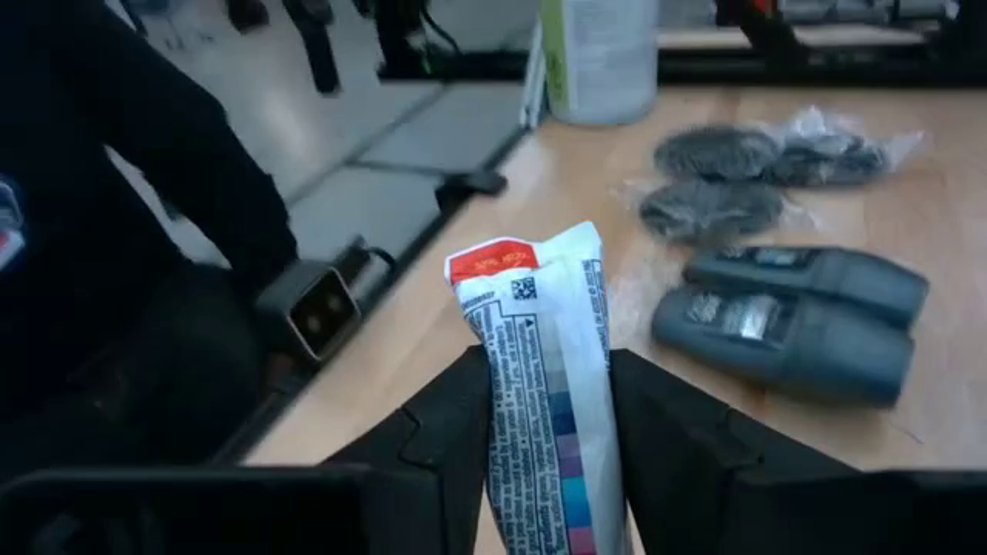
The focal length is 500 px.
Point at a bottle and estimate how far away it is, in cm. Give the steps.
Position in the image: (597, 31)
Edges: (546, 62), (656, 62)
Size in pixels = 656 - 546 = 110 px
Actual size ≈ 10.1 cm
Distance from the camera = focal length * actual size / size in pixels = 500 * 10.1 / 110 = 45.9 cm
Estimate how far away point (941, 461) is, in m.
0.204
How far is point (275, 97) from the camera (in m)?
3.222
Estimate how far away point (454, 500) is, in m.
0.066
